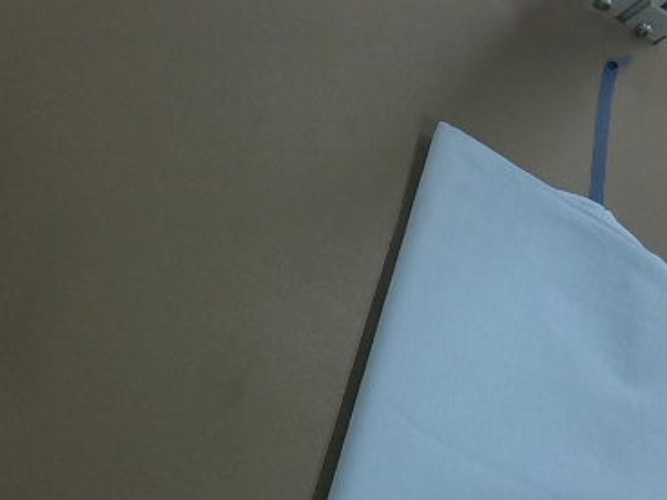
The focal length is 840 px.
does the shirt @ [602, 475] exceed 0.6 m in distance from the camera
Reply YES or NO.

NO

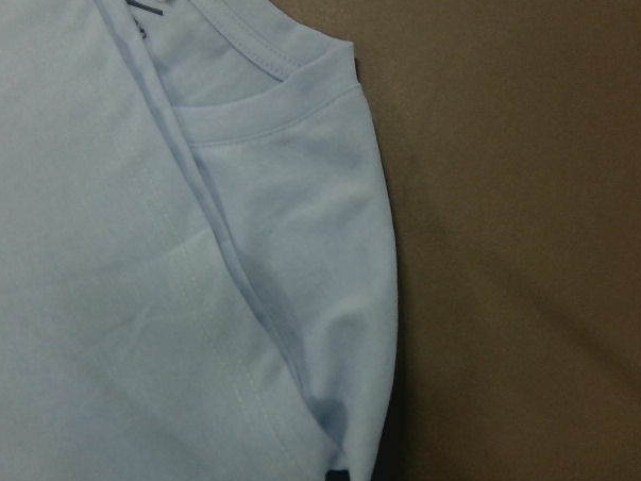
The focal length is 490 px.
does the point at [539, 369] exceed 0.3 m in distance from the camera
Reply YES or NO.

NO

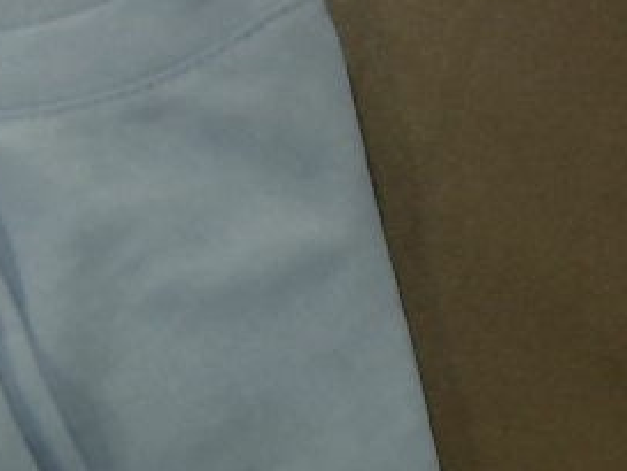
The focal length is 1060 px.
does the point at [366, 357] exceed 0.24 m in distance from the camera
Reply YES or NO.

NO

